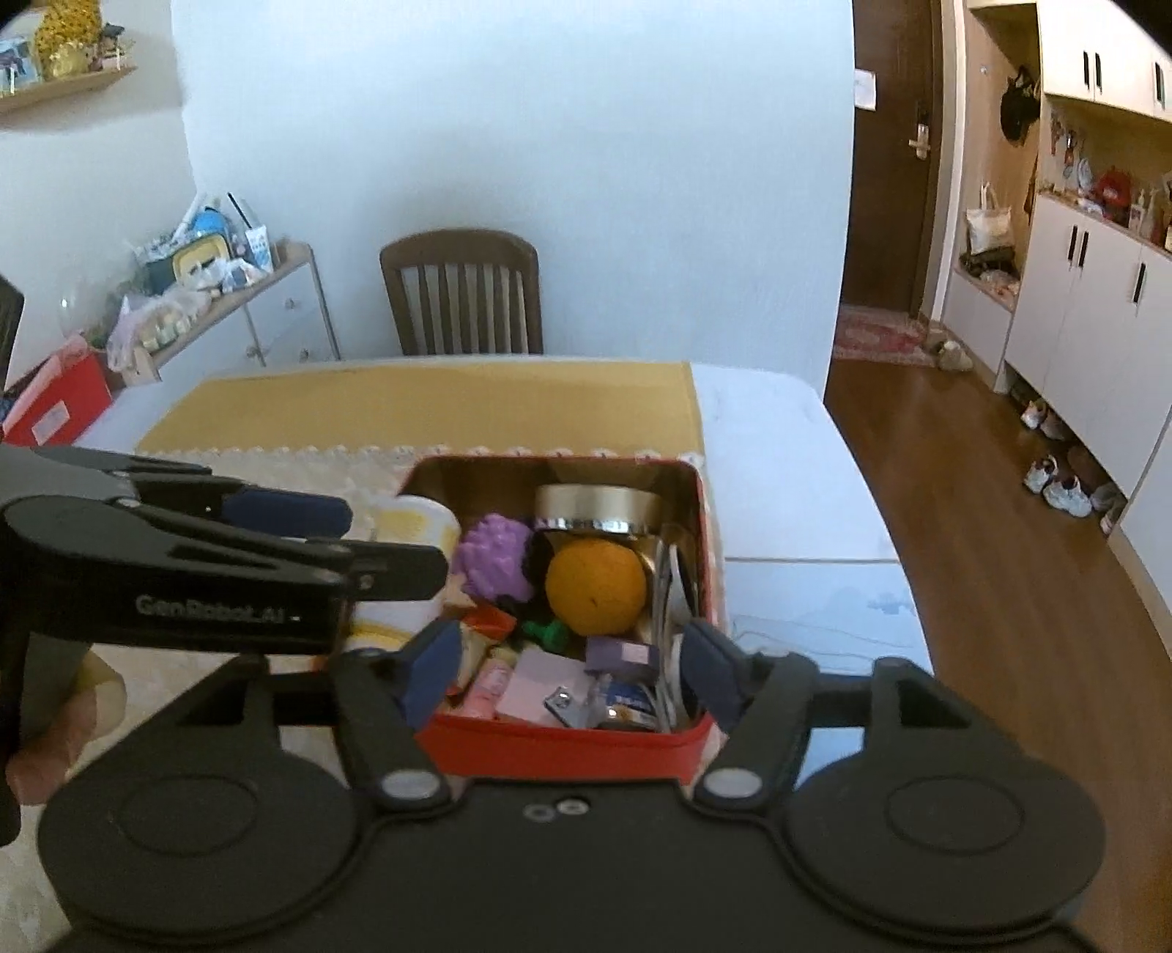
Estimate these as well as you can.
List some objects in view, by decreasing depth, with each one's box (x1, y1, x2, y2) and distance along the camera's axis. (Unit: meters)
- white cabinet: [943, 271, 1012, 374]; 1.963 m
- white tote bag: [966, 183, 1014, 254]; 1.861 m
- brown wooden chair: [380, 229, 544, 356]; 1.199 m
- white cabinet: [262, 314, 334, 369]; 1.195 m
- white cabinet: [160, 319, 262, 400]; 0.914 m
- red box: [401, 456, 722, 784]; 0.361 m
- purple toy: [451, 514, 535, 603]; 0.295 m
- orange fruit: [546, 538, 648, 636]; 0.269 m
- small purple box: [585, 636, 660, 683]; 0.257 m

